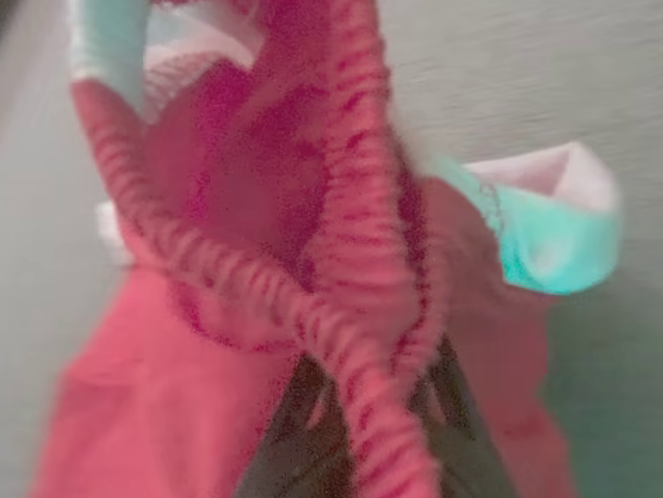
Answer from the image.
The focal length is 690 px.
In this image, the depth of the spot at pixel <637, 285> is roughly 170 mm.
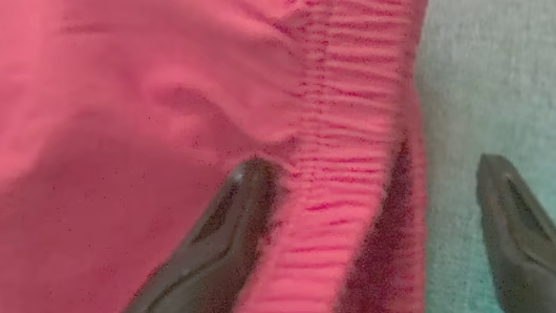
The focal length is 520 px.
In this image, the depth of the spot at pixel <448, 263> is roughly 109 mm.
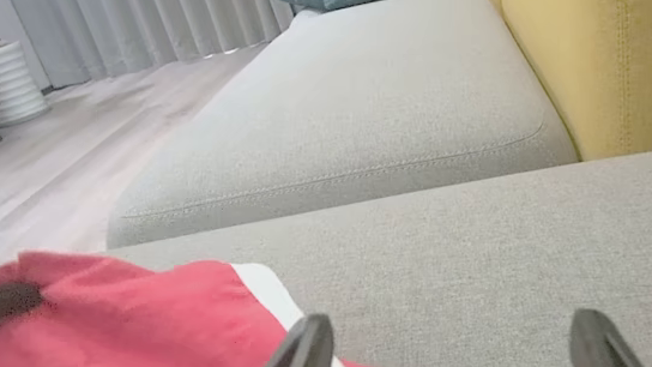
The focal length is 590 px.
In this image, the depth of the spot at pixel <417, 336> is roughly 284 mm.
